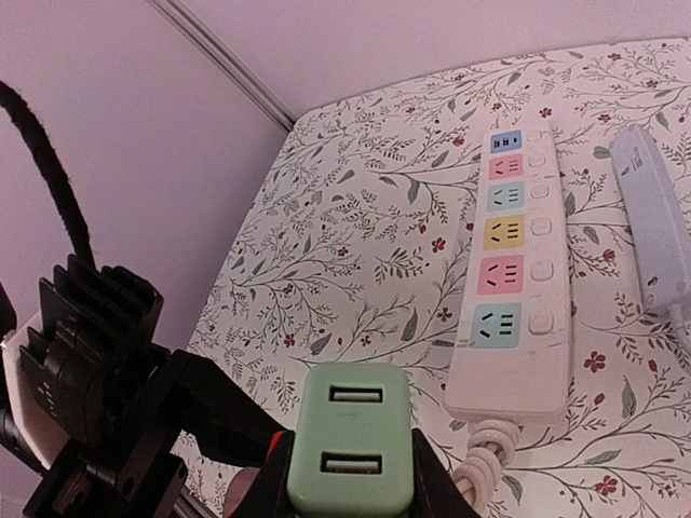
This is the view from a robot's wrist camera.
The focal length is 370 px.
Estimate how far from the lens the spot at pixel (539, 408) is. Report lengths in inches. Number only.
Answer: 7.2
Estimate how far from the lens the spot at pixel (607, 351) is. Report lengths in inches. Number only.
Answer: 9.0
Estimate how far from the lens the spot at pixel (117, 113) is. Report lengths in inches. Number only.
Answer: 19.7
Estimate how far from the lens the spot at pixel (664, 282) is. Report lengths in inches. Number only.
Answer: 7.7
Estimate how far from the lens the spot at pixel (138, 236) is. Report lengths in inches. Number only.
Answer: 21.5
